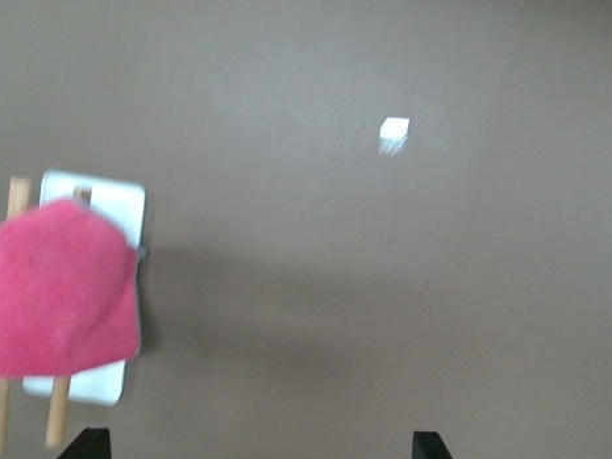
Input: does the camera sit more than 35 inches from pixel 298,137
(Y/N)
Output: N
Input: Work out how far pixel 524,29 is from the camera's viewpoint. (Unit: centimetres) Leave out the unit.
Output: 53.2
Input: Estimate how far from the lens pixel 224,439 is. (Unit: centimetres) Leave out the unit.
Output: 56.8
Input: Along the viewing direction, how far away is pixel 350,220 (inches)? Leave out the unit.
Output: 21.5
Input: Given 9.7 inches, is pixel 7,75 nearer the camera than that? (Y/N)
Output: N
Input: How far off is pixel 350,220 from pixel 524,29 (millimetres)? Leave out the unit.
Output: 264
